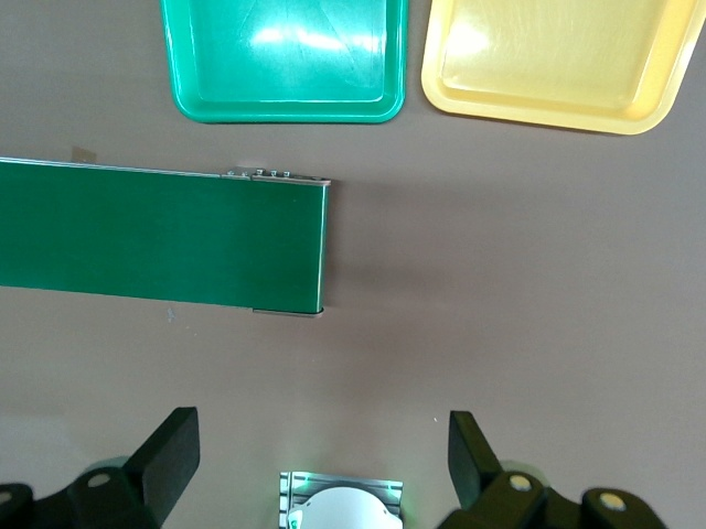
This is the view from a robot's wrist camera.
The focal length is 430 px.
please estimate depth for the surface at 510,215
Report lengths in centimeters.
51.8

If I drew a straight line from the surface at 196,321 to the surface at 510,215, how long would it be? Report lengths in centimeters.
43.7

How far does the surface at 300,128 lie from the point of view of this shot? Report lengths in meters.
0.493

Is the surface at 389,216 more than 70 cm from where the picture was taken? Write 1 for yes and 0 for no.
0

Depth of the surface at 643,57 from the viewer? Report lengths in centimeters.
44.9

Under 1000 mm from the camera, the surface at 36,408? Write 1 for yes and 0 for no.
1

